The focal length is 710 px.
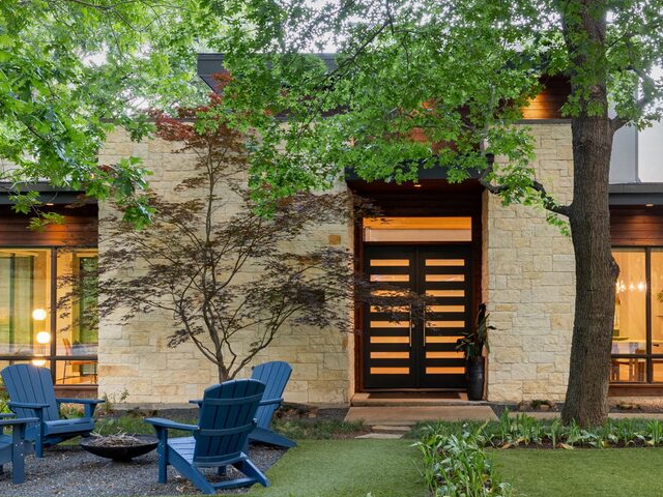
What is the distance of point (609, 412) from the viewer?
9.12 meters

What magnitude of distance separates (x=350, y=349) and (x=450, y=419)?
2225mm

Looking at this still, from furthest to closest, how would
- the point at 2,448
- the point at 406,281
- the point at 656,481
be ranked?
the point at 406,281, the point at 2,448, the point at 656,481

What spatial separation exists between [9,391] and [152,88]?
373 inches

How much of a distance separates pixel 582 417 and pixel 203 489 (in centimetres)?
413

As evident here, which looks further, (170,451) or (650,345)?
(650,345)

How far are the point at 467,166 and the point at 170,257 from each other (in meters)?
3.96

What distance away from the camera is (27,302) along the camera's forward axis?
1179cm

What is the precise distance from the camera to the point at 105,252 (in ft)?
34.0

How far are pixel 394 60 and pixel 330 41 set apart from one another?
28.8 inches

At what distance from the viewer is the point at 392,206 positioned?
11.4 meters

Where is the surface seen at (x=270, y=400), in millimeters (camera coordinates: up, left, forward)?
(-1600, 609, 7473)

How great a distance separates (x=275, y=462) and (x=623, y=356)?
6.45 m

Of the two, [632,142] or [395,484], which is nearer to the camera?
[395,484]

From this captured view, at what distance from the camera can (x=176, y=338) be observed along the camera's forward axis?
953cm

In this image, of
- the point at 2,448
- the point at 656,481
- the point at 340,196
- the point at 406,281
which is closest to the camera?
the point at 656,481

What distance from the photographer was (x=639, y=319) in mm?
10619

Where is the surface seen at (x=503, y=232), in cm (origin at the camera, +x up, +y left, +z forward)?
(22, -251, 1008)

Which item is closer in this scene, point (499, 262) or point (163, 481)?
point (163, 481)

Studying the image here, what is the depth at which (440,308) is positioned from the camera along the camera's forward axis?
11294 mm

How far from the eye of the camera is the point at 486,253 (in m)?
10.3

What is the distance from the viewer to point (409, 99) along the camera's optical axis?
24.1ft

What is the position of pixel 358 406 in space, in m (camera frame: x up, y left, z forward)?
(-2.27, -0.42, 10.06)
